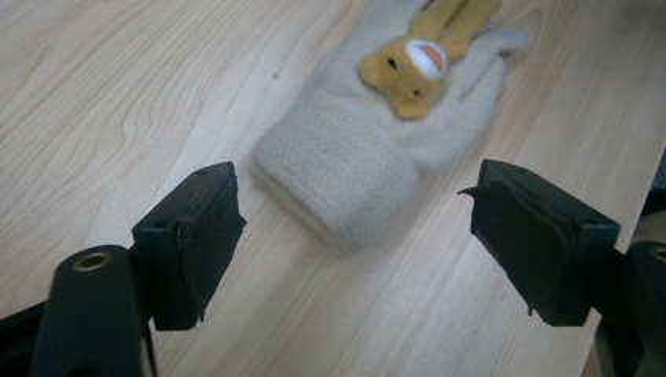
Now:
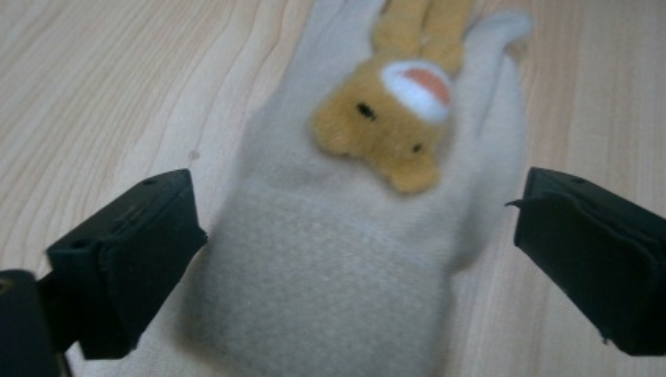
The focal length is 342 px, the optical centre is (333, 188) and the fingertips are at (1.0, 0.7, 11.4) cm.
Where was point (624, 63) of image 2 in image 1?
[593, 86]
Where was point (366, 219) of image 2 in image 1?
[377, 124]
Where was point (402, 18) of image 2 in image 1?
[434, 15]
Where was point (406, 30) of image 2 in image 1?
[432, 23]
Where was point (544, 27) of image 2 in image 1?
[543, 47]
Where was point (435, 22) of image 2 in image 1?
[456, 24]
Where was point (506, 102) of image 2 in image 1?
[488, 87]
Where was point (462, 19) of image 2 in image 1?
[475, 26]
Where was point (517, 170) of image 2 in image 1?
[480, 128]
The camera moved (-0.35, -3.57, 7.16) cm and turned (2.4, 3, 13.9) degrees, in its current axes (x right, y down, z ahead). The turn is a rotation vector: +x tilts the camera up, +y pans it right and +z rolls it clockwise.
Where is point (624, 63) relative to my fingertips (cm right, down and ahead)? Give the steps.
Match in image 1: (593, 86)
Lens distortion: small
Corrected for the turn = (593, 86) rotated by (-2.4, -3, -13.9) degrees = (534, 50)
Shift in x = 534 − 624 = -90 px
Pixels from centre = 534 − 333 = 201 px
Depth = (focal length × move right − pixels from centre × move ahead) ÷ shift = (342 × (-0.35) − 201 × 7.16) ÷ (-90) = (-119.7 − 1439.16) ÷ (-90) = -1558.86 ÷ (-90) = 17.3 cm
Right of the camera ≈ 14.9 cm
Down from the camera ≈ -6.4 cm
Offset = (right, down, depth) − fingertips = (14.9, -6.4, 17.3) − (1.0, 0.7, 11.4) = (13.9, -7.1, 5.9) cm
Is that point where the fingertips would close? no
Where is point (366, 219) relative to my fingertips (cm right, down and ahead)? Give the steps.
Match in image 1: (377, 124)
Lens distortion: small
Corrected for the turn = (377, 124) rotated by (-2.4, -3, -13.9) degrees = (344, 132)
Shift in y = 132 − 219 = -87 px
Pixels from centre = 132 − 188 = -56 px
Depth = (focal length × move down − pixels from centre × move ahead) ÷ shift = (342 × (-3.57) − (-56) × 7.16) ÷ (-87) = (-1220.94 − (-400.96)) ÷ (-87) = -819.98 ÷ (-87) = 9.4 cm
Right of the camera = (x − centre x) × depth ÷ focal length = (366 − 333) × 9.4 ÷ 342 = 0.9 cm
Down from the camera = (y − centre y) × depth ÷ focal length = (219 − 188) × 9.4 ÷ 342 = 0.9 cm
Offset = (right, down, depth) − fingertips = (0.9, 0.9, 9.4) − (1.0, 0.7, 11.4) = (-0.1, 0.2, -2.0) cm
Is that point where the fingertips would close? yes
